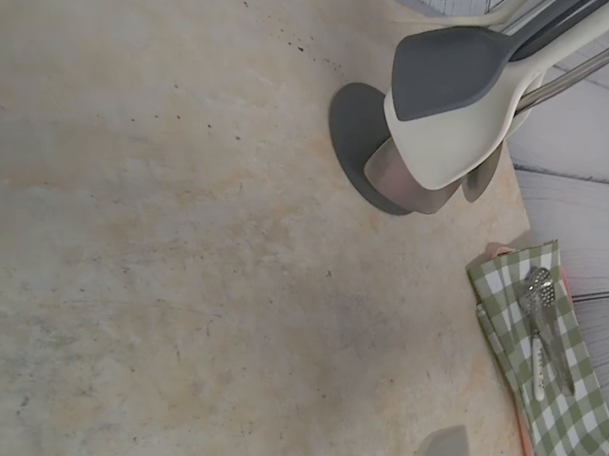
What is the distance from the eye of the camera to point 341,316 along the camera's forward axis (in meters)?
0.447

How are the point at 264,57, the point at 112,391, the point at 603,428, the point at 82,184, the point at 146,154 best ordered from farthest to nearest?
the point at 603,428
the point at 264,57
the point at 146,154
the point at 82,184
the point at 112,391

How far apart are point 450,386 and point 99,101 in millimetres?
382

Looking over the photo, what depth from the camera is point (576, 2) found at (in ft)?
1.155

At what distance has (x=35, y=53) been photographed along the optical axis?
371 millimetres

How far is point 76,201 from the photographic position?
0.353m

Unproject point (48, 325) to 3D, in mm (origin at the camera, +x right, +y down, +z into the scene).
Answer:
(-134, 53, 320)

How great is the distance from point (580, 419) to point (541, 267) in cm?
21.9

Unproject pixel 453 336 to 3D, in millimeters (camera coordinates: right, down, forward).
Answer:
(167, 115, 534)

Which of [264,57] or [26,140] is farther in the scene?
[264,57]

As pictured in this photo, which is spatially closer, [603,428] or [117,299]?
[117,299]

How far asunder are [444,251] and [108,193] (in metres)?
0.353

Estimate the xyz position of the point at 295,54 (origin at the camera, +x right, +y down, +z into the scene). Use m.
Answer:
(0.000, -0.151, 0.519)

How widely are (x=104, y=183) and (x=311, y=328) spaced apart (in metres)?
0.172

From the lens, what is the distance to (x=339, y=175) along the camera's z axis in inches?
19.68

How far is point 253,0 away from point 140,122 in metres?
0.179

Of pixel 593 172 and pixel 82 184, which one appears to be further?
pixel 593 172

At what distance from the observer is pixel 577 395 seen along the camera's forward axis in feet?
2.096

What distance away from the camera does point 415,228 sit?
55.1 cm

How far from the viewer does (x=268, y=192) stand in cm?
44.2

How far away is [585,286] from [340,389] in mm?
492

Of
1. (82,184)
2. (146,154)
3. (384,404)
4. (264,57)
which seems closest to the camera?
(82,184)

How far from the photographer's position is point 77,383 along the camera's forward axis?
31.6 cm
